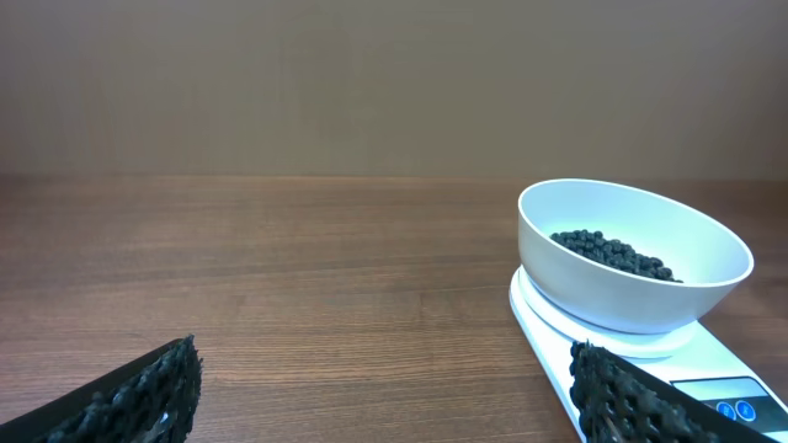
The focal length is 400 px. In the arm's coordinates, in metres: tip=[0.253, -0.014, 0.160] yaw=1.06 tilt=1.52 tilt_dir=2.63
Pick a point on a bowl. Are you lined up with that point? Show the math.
Bowl: pixel (628, 302)
Spot straight below the gripper: below the image
Offset right in the image ≈ 0.161 m
Offset up in the image ≈ 0.141 m
Image right, in the arm's axes = (cos(yaw), sin(yaw)) = (cos(1.06), sin(1.06)) = (0.489, 0.872)
Image up, in the arm's axes = (-sin(yaw), cos(yaw)) = (-0.872, 0.489)
Move = offset right × image right + offset up × image up = 0.161 × (0.489, 0.872) + 0.141 × (-0.872, 0.489) = (-0.044, 0.209) m
Target = tip + move = (0.253, -0.014) + (-0.044, 0.209) = (0.209, 0.195) m
Length of the move = √((-0.044)² + 0.209²) = 0.214 m
Lined up (within 0.02 m)? 0.214 ≥ 0.02, so no
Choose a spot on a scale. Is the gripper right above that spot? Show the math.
Scale: pixel (682, 356)
Spot straight below the gripper: below the image
Offset right in the image ≈ 0.228 m
Offset up in the image ≈ 0.150 m
Image right, in the arm's axes = (cos(yaw), sin(yaw)) = (cos(1.06), sin(1.06)) = (0.489, 0.872)
Image up, in the arm's axes = (-sin(yaw), cos(yaw)) = (-0.872, 0.489)
Move = offset right × image right + offset up × image up = 0.228 × (0.489, 0.872) + 0.150 × (-0.872, 0.489) = (-0.019, 0.272) m
Target = tip + move = (0.253, -0.014) + (-0.019, 0.272) = (0.234, 0.258) m
Length of the move = √((-0.019)² + 0.272²) = 0.273 m
Lined up (within 0.02 m)? 0.273 ≥ 0.02, so no
